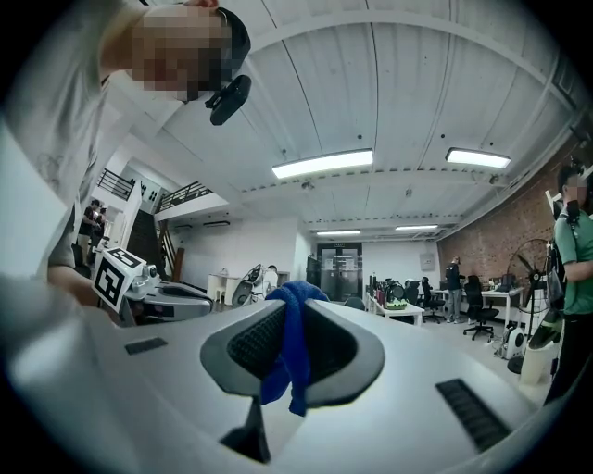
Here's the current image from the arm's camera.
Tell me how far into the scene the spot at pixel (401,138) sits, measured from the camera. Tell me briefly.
The depth is 4.4 feet.

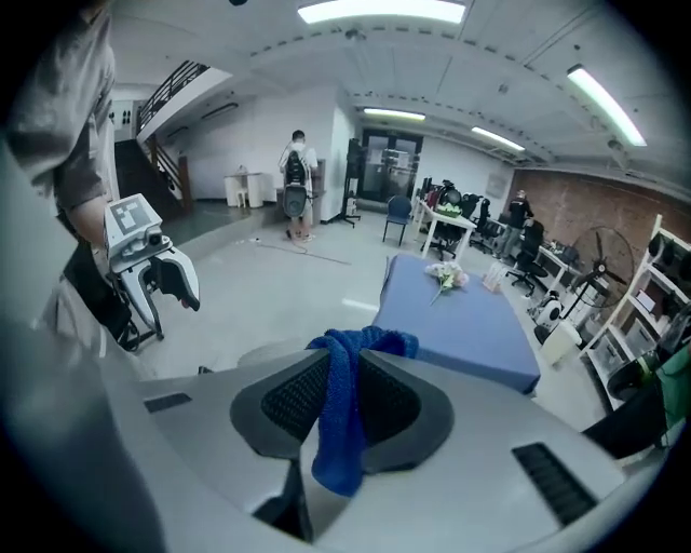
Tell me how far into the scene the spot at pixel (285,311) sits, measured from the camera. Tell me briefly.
The depth is 4.4 feet.

